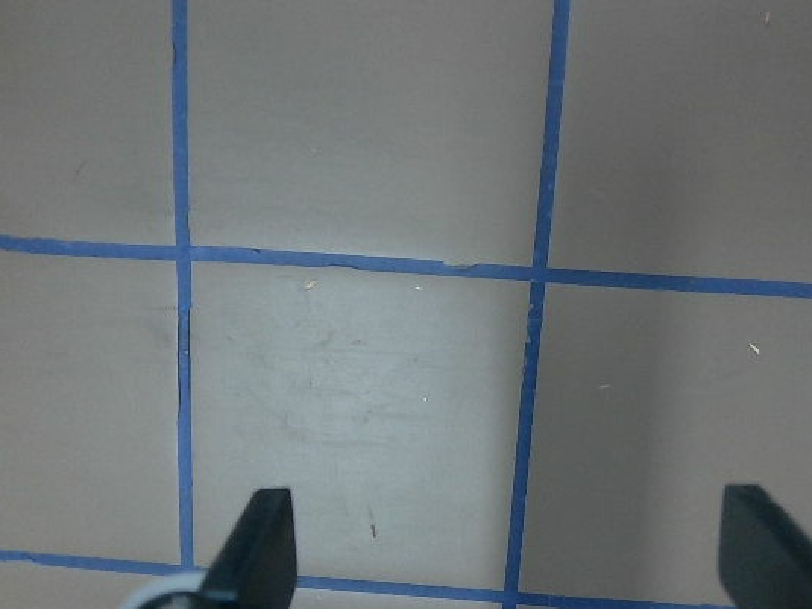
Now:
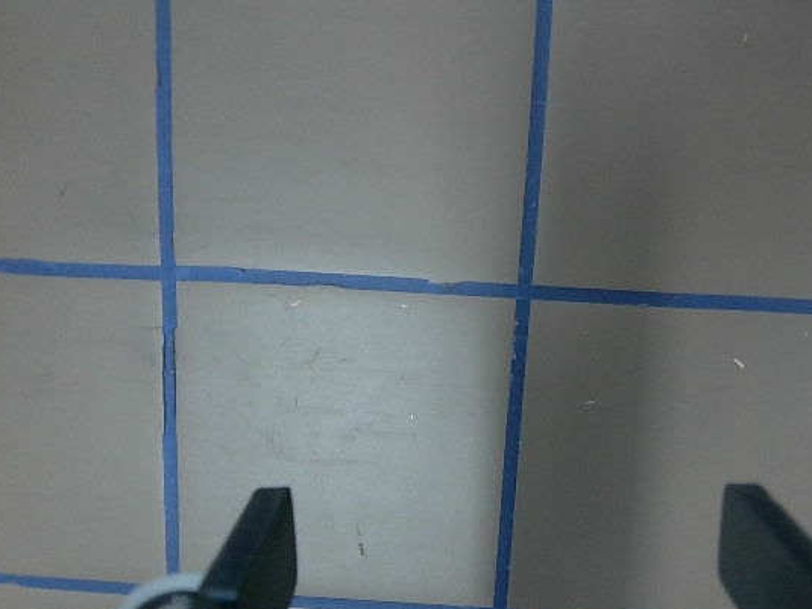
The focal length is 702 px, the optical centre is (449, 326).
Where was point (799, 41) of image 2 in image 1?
out of view
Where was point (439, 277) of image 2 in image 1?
[454, 259]
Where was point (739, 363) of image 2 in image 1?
[755, 349]
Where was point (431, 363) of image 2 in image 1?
[445, 346]
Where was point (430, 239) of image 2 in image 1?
[445, 220]
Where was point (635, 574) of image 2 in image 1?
[647, 559]
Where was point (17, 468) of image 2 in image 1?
[32, 446]
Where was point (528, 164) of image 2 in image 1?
[545, 146]
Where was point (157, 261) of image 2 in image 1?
[172, 241]
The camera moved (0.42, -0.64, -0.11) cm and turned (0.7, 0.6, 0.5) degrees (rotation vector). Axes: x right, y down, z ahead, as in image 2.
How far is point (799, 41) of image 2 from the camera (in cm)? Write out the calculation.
Same point in image 1: out of view, so can't triangulate
Depth: about 44.2 cm
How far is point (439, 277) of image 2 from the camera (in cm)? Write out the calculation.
Same point in image 1: (454, 259)
Lens distortion: small
Corrected for the turn = (454, 259) rotated by (-0.7, -0.6, -0.5) degrees = (446, 268)
Parallax in y = 268 - 277 = -9 px, too small to triangulate
Depth: about 46.6 cm
